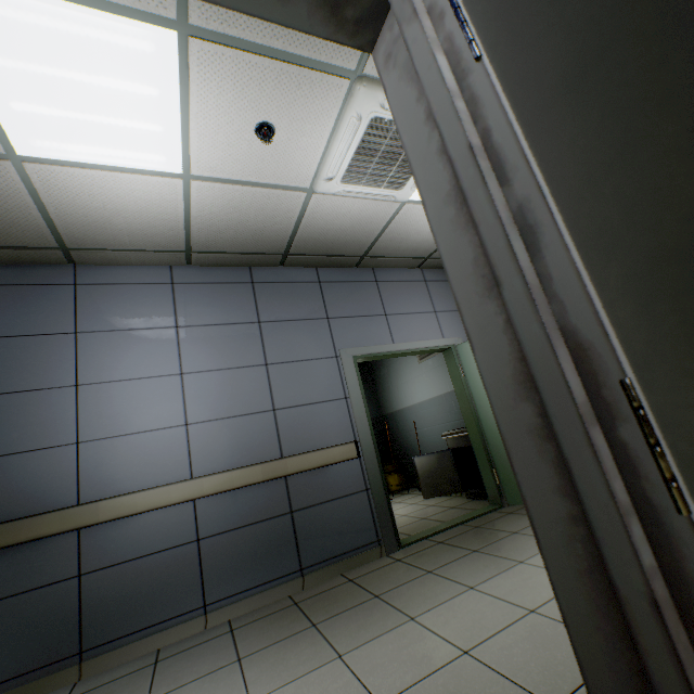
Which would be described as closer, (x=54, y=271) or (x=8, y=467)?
(x=8, y=467)

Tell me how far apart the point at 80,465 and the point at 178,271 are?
6.51 ft

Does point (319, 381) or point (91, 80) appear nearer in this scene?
point (91, 80)

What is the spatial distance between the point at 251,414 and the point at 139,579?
151 centimetres

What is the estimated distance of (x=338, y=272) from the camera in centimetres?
445

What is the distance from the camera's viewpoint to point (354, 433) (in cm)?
379

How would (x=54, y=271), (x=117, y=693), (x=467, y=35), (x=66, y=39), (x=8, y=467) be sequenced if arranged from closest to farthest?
(x=467, y=35), (x=66, y=39), (x=117, y=693), (x=8, y=467), (x=54, y=271)

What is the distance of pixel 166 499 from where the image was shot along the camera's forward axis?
2895mm

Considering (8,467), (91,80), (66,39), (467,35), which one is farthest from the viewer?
(8,467)

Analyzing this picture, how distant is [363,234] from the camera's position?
153 inches

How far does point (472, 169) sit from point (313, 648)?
8.65 feet

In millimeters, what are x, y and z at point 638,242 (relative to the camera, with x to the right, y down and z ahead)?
(377, -135, 449)

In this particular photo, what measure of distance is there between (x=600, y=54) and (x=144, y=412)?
3536 mm

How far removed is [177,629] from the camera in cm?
267

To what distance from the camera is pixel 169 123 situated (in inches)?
87.3

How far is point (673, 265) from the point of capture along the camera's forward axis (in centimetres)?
42

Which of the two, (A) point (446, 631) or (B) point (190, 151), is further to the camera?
(B) point (190, 151)

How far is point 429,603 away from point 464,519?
1.82 meters

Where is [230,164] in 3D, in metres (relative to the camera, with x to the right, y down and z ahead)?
(-0.88, -1.38, 2.61)

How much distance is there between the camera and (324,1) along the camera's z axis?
2.68 feet

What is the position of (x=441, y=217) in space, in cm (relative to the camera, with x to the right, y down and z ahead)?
(21, -28, 76)

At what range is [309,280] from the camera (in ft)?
13.9

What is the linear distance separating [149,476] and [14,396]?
48.3 inches
